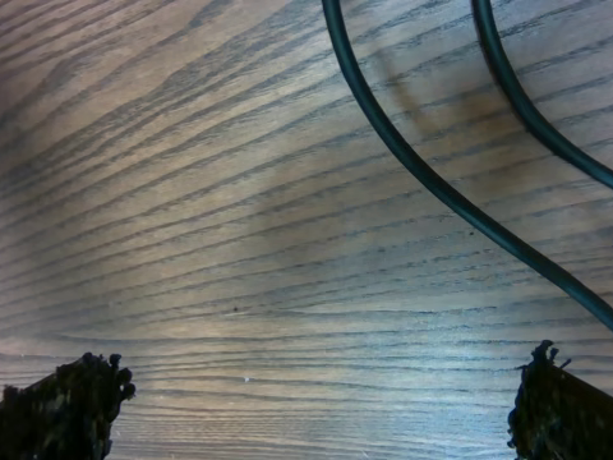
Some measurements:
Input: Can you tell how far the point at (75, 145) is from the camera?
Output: Depth: 17.8 cm.
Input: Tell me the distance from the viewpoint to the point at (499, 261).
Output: The point at (499, 261) sits about 14.1 cm away.
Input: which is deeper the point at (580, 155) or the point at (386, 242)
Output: The point at (386, 242) lies farther out.
